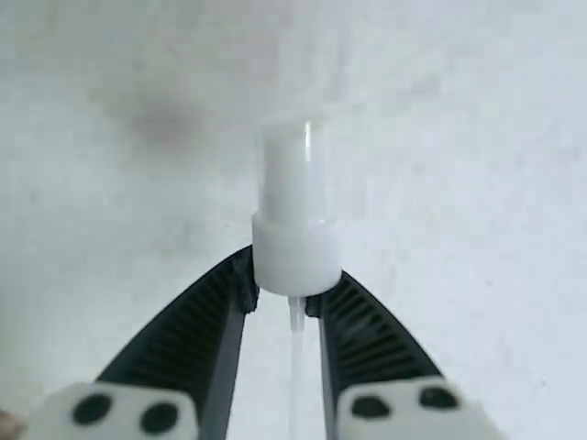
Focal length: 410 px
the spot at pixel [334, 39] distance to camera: 165 mm.
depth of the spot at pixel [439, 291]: 210 mm.
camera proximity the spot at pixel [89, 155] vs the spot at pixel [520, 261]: The spot at pixel [89, 155].
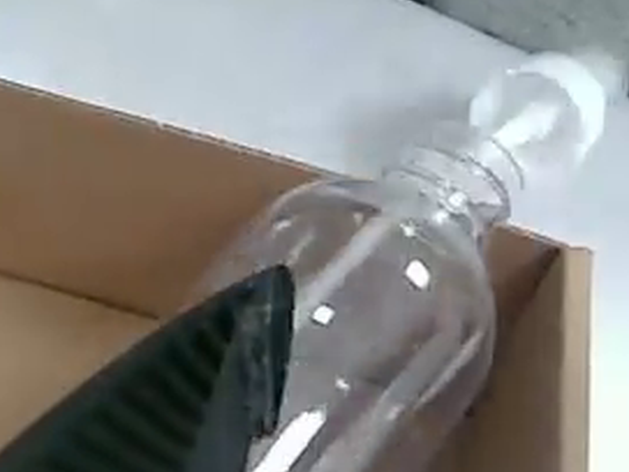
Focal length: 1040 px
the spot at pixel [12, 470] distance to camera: 95 mm.
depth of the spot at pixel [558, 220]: 290 mm.
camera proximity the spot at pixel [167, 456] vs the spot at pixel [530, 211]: The spot at pixel [167, 456].
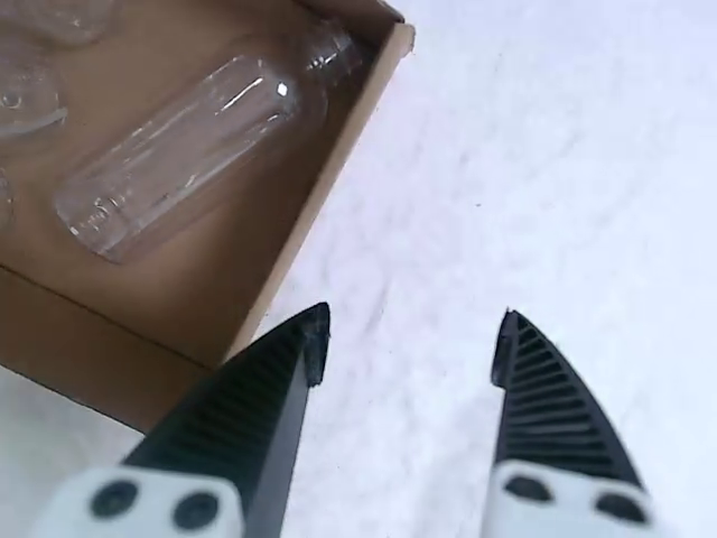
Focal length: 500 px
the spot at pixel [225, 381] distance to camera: 105 mm.
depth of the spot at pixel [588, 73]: 224 mm.
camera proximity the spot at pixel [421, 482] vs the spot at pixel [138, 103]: The spot at pixel [138, 103].
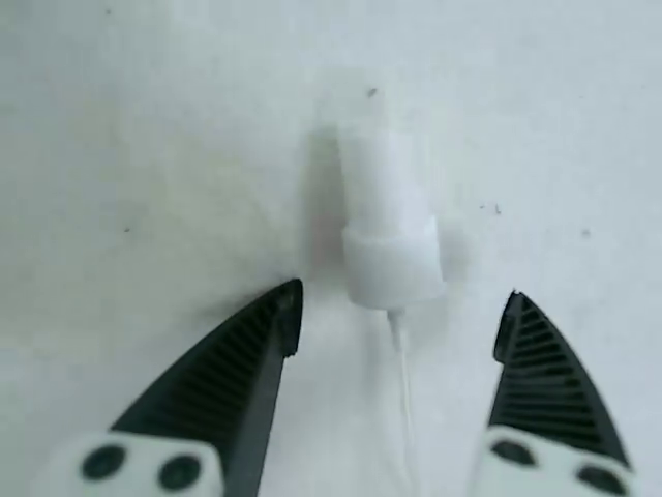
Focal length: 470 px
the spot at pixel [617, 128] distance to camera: 156 mm.
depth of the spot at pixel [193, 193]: 127 mm.
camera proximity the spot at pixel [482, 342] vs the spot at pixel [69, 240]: The spot at pixel [69, 240].
